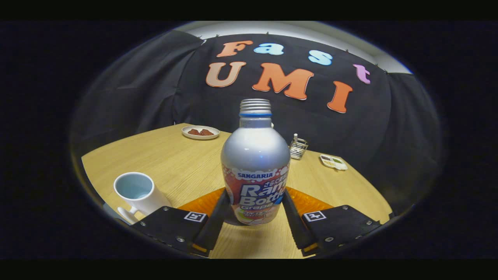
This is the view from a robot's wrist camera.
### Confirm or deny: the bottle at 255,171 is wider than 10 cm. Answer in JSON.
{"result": false}

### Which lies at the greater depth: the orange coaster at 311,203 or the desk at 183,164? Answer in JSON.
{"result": "desk"}

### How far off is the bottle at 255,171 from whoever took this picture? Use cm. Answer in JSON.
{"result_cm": 9.5}

